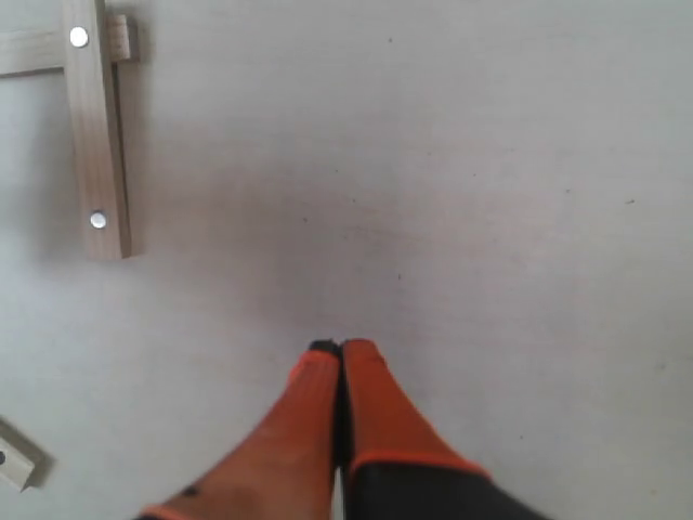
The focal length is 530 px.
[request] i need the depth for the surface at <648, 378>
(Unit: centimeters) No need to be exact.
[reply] 20 cm
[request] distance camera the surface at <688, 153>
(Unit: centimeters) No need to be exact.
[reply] 19 cm
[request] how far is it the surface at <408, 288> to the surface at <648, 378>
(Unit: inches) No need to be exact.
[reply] 4 in
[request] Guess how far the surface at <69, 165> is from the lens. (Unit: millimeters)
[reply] 244 mm
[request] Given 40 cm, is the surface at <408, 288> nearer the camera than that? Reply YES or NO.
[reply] YES
